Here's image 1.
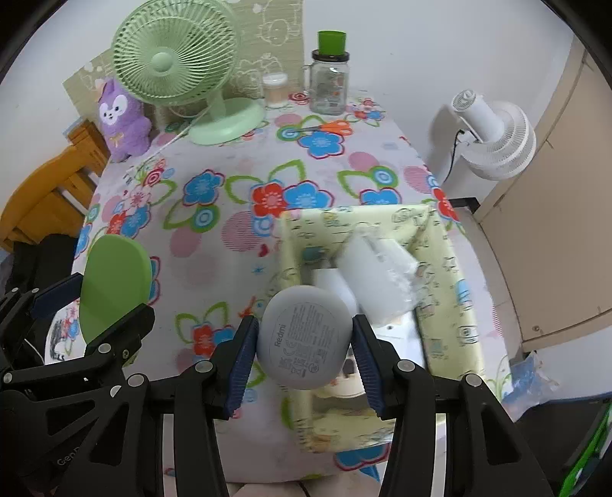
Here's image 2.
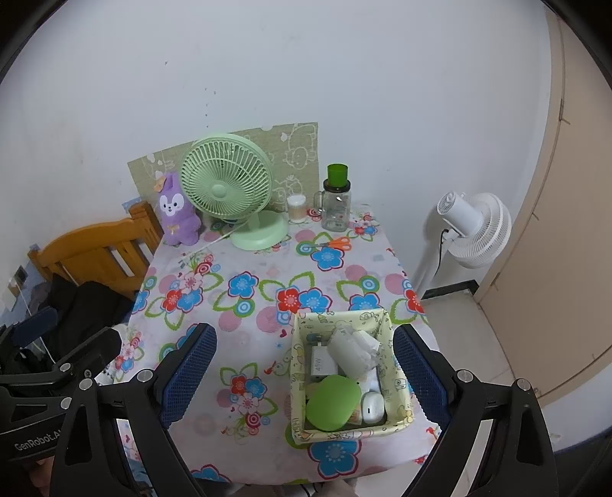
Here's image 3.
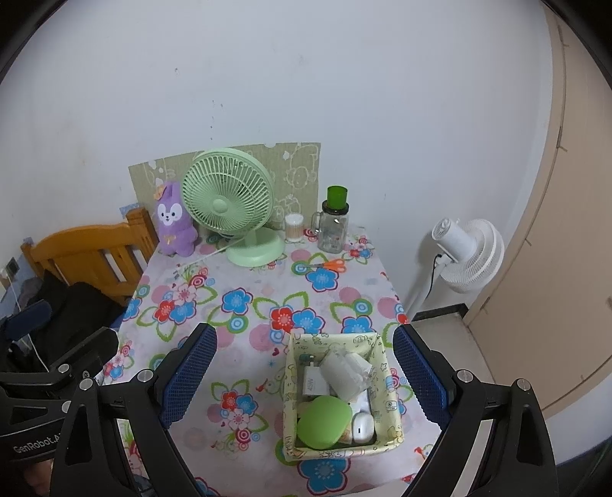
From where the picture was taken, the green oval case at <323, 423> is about 29.5 centimeters away.
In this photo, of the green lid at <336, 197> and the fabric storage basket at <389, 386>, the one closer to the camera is the fabric storage basket.
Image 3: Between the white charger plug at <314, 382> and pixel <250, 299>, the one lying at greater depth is pixel <250, 299>.
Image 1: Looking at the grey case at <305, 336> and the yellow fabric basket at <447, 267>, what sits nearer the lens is the grey case.
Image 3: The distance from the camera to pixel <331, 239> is 64.6 centimeters.
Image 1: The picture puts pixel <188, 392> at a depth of 5.9 centimeters.
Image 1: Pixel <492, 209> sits 99.8 centimeters from the camera.
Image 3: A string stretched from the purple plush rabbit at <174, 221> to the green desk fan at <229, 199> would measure 26.7 centimeters.
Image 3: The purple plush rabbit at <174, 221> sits 59.9 centimeters from the camera.
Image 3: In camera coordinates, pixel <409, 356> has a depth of 9.7 centimeters.
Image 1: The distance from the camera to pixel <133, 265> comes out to 11.9 centimeters.
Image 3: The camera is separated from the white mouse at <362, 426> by 29.1 centimeters.
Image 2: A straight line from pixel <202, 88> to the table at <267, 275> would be 53.2 centimeters long.
